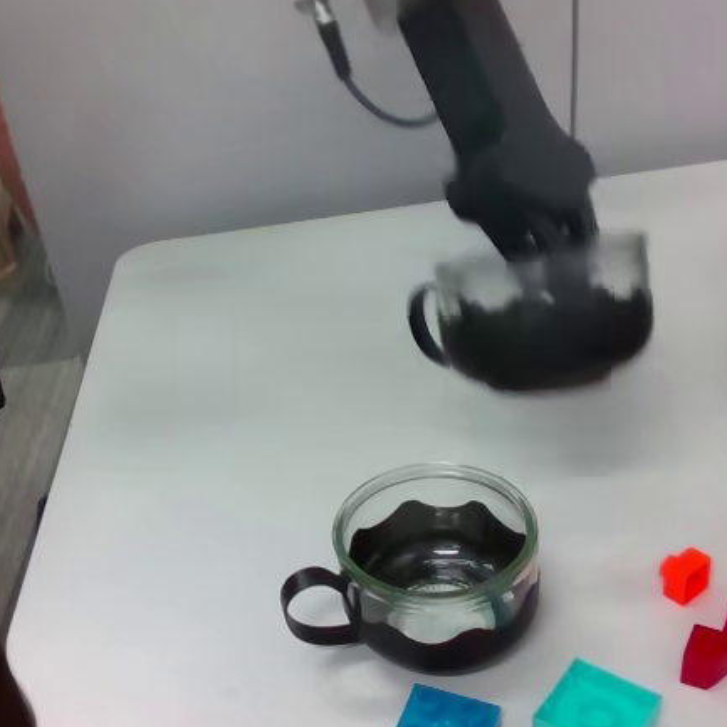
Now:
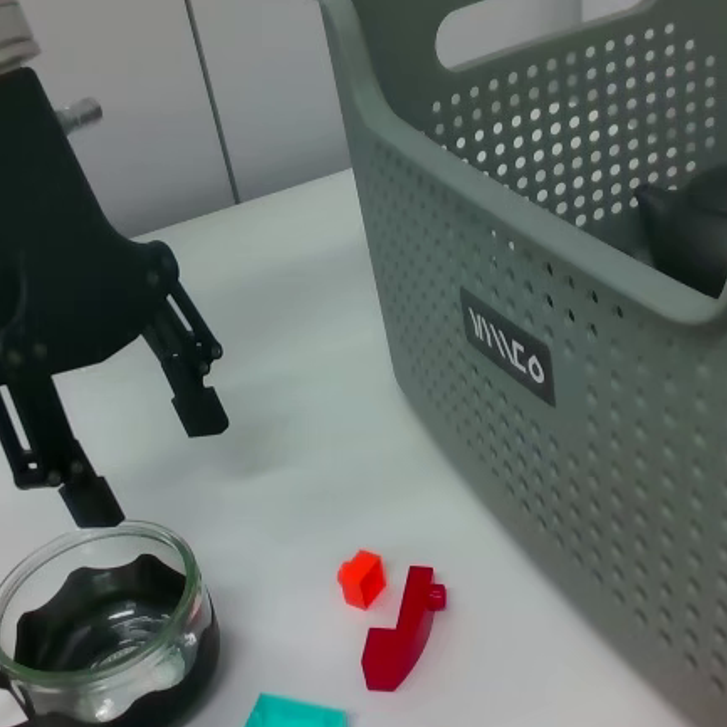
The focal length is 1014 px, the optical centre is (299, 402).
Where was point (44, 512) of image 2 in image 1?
[363, 442]
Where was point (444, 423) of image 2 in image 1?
out of view
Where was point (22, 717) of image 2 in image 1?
[345, 620]
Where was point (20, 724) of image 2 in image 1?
[343, 626]
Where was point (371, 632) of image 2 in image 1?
[696, 628]
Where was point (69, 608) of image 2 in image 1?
[397, 533]
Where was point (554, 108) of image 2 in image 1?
out of view
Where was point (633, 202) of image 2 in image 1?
out of view
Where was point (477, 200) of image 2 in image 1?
out of view
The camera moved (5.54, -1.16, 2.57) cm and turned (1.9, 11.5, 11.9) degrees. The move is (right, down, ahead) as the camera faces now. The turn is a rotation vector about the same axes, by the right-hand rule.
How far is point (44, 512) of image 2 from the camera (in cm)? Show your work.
In image 1: (363, 442)
Lens distortion: small
Without the rotation = (363, 442) rotated by (-1.9, -11.5, -11.9) degrees = (170, 483)
Parallax in x = 170 - 44 = 126 px
Pixels from centre = 170 - 299 = -129 px
Depth = (focal length × move right - pixels from centre × move ahead) / parallax = (1014 × 5.54 - (-129) × 2.57) / 126 = (5617.56 - (-331.53)) / 126 = 5949.09 / 126 = 47.2 cm
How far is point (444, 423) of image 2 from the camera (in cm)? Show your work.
In image 1: out of view, so can't triangulate
Depth by eye ≈ 41.6 cm
